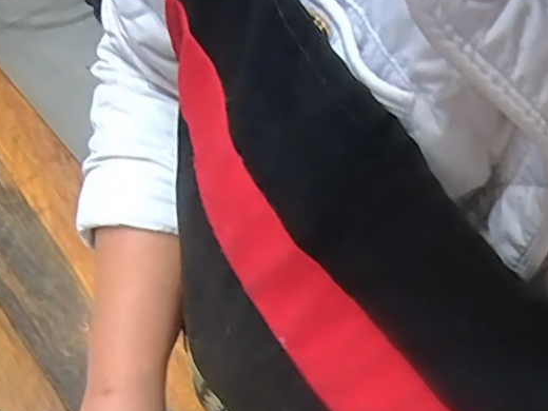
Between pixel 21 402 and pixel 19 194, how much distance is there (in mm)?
239

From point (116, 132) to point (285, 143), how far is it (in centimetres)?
19.9

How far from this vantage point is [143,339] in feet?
1.081

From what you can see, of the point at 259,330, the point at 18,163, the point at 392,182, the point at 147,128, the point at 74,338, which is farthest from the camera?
the point at 18,163

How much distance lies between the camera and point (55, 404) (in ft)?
1.908

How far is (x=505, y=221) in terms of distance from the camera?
0.564 feet

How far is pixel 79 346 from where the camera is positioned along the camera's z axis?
611 millimetres

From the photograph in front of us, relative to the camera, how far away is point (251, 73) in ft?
0.663

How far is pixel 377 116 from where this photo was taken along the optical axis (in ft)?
0.563

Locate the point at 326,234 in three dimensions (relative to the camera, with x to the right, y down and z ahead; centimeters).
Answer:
(1.6, 1.0, 19.8)

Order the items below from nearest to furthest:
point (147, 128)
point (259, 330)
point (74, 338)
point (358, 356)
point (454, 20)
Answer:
point (454, 20) < point (358, 356) < point (259, 330) < point (147, 128) < point (74, 338)

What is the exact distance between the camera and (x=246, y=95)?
0.205 meters

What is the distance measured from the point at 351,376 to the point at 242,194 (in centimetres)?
7.1

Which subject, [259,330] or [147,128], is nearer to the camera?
[259,330]

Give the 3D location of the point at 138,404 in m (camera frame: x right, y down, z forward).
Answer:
(-0.071, 0.104, 0.320)

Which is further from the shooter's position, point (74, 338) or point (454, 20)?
point (74, 338)

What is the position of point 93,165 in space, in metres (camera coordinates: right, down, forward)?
(-0.105, -0.022, 0.374)

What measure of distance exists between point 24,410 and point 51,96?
1485 mm

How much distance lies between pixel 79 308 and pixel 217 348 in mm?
408

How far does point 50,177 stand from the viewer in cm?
71.8

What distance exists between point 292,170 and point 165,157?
6.68 inches

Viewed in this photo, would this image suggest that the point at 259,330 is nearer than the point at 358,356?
No

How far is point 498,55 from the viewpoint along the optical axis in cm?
12.8
